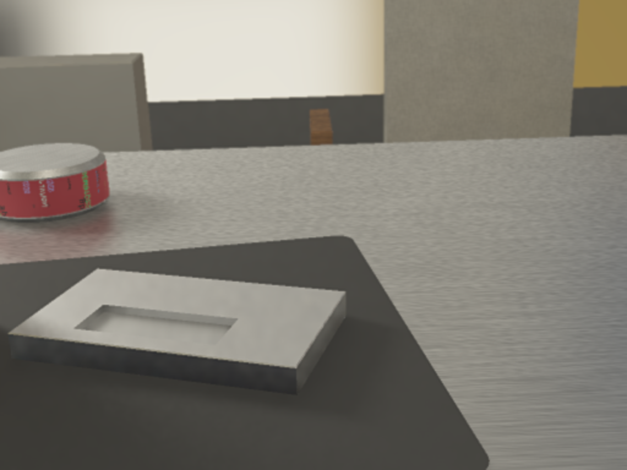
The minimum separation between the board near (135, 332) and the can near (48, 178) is 0.130 m.
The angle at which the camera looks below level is 20 degrees.
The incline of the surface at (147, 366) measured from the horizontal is 90 degrees.
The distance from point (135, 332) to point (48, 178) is 0.209 m.
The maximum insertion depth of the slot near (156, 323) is 0.004 m.
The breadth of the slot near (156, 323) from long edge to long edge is 0.027 m.
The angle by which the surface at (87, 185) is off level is 90 degrees.
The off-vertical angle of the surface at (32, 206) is 0 degrees.
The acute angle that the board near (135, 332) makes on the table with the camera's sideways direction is 17 degrees.
